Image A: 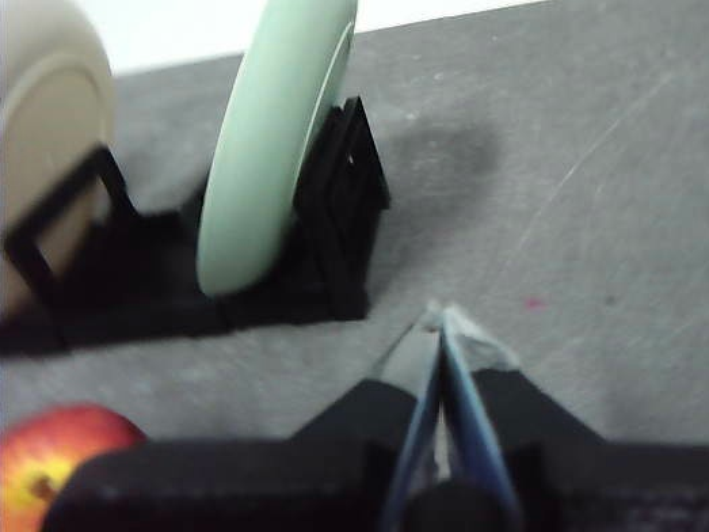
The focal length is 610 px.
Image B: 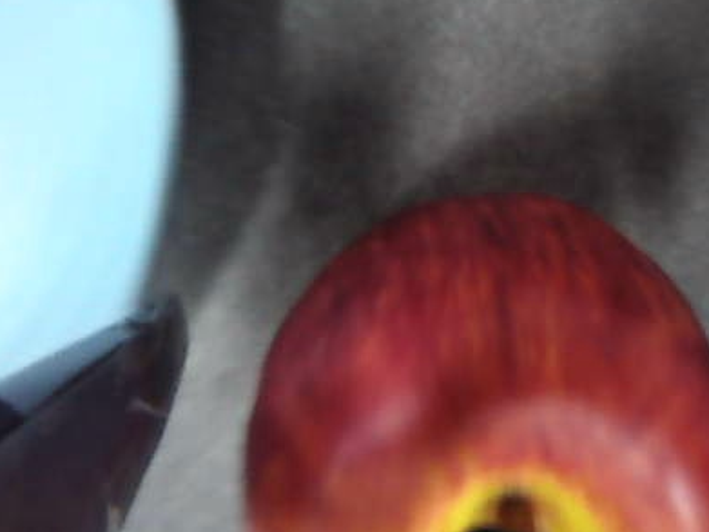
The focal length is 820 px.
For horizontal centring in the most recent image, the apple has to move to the left.
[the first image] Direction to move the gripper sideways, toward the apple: left.
